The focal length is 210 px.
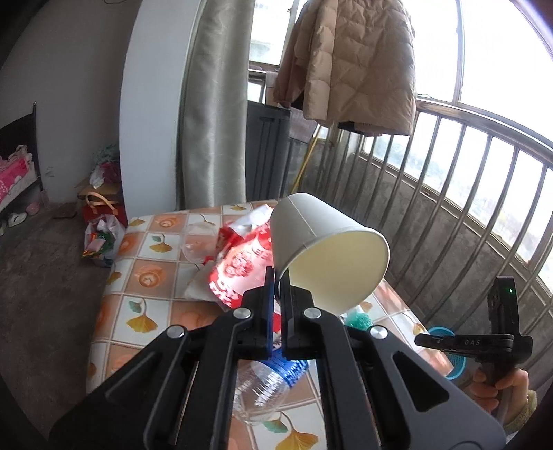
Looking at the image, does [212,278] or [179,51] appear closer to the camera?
[212,278]

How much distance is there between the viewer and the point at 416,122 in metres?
0.87

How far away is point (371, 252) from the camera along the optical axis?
13.9 cm

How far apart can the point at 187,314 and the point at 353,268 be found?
27.9 cm

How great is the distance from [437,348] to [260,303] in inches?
10.70

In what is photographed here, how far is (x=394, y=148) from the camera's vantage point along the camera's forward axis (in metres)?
1.07

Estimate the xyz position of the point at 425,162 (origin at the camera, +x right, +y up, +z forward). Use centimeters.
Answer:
(72.8, 28.5, 83.7)

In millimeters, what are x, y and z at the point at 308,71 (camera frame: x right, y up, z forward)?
(128, 625, 732)

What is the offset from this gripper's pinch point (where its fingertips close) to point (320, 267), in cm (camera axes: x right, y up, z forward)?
(3.2, -0.1, 2.7)

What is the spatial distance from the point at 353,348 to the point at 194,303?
32.3cm

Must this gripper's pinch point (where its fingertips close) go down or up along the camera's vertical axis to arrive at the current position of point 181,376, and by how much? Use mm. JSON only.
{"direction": "down", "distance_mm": 17}

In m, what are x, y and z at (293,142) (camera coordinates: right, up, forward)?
(0.129, 0.624, 1.627)

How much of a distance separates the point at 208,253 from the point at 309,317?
40.5cm

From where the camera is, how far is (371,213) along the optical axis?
1.29 m

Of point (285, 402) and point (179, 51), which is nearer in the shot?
point (285, 402)

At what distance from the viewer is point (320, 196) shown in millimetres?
1871

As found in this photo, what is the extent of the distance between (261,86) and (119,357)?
64.73 inches

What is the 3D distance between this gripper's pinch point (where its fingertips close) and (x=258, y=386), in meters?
0.15

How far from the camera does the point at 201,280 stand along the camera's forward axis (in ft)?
1.04

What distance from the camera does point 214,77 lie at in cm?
70.3

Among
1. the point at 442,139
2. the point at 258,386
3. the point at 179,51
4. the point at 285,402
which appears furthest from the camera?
the point at 442,139

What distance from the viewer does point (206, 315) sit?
1.009 feet

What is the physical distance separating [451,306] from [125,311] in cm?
127.4

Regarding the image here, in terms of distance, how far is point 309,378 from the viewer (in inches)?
9.42

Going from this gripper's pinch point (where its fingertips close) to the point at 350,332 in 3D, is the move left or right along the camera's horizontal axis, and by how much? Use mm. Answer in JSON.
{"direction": "right", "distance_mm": 29}

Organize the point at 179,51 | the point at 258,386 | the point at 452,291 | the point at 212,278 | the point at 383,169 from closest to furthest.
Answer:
the point at 258,386 < the point at 212,278 < the point at 179,51 < the point at 452,291 < the point at 383,169

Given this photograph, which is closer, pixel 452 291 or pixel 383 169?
pixel 452 291
